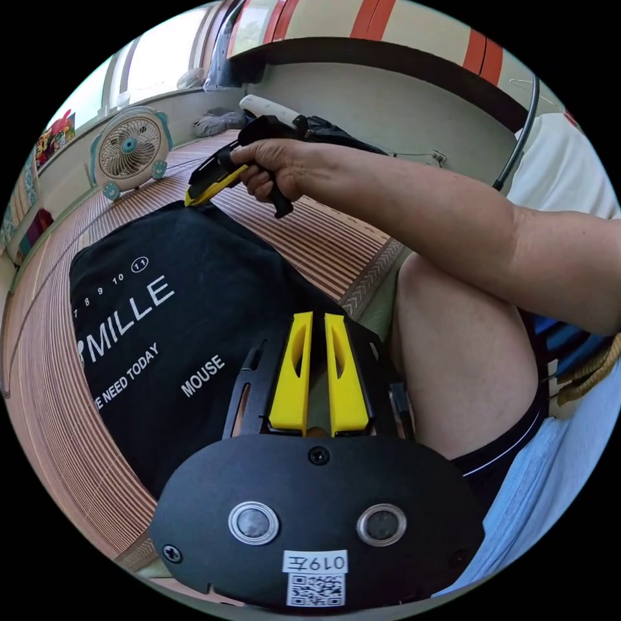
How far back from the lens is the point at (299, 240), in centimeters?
33.0
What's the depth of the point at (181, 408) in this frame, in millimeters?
150
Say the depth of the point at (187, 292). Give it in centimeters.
21.7
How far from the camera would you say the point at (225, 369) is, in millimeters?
182
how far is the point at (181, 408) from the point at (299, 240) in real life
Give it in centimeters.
32.4
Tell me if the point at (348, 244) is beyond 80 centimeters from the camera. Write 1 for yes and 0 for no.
0
